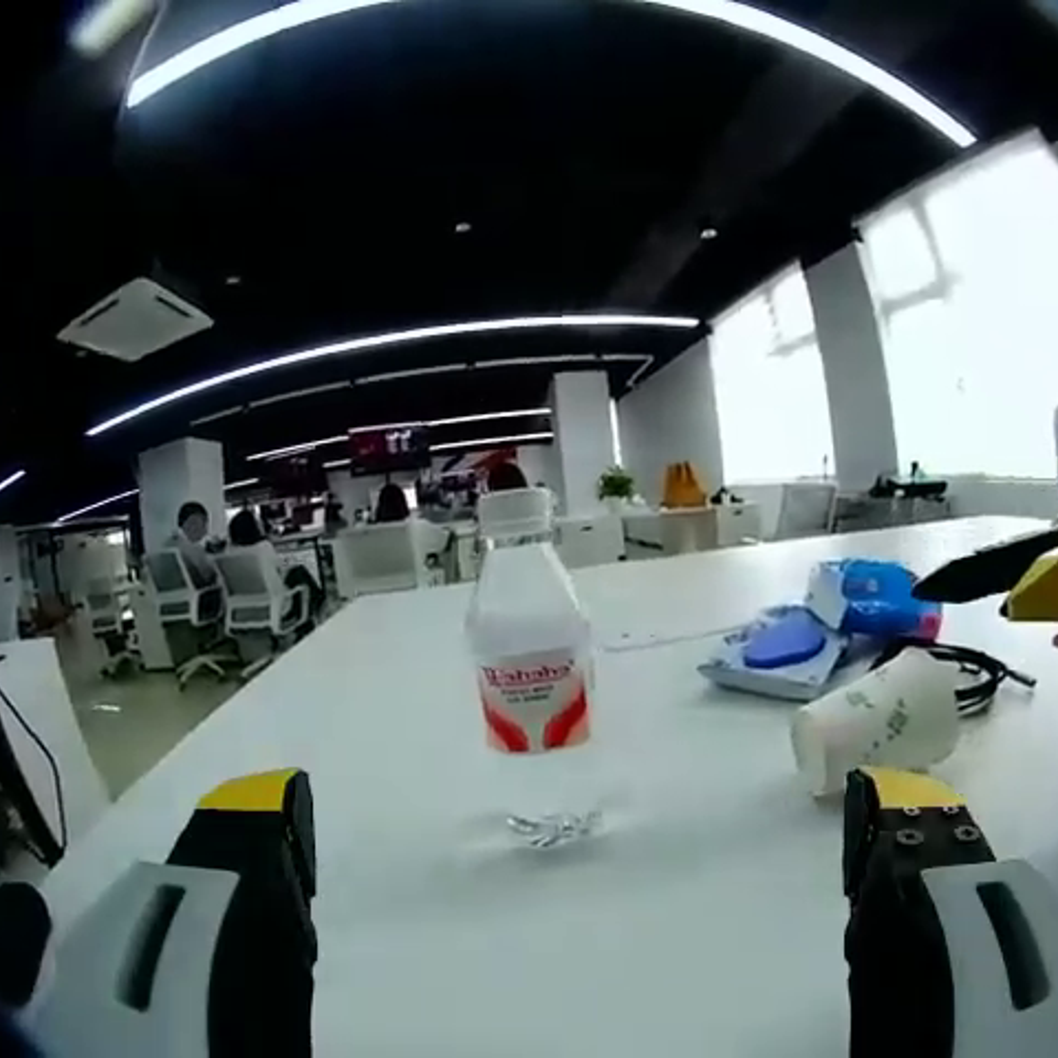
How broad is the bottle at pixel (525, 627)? about 4.9cm
